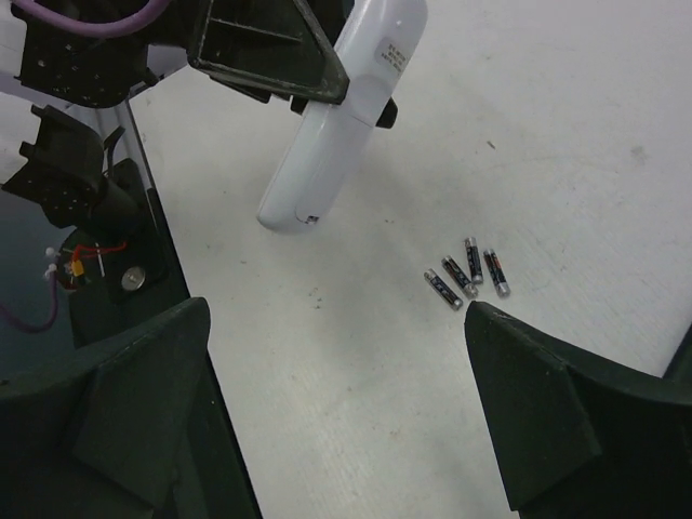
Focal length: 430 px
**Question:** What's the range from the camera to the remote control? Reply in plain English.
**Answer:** The camera sees the remote control at a depth of 209 millimetres.

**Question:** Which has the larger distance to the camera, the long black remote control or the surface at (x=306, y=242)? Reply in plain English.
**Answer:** This image doesn't seem to have a long black remote control in it.

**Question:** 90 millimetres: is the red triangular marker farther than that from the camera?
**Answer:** I don't see a red triangular marker.

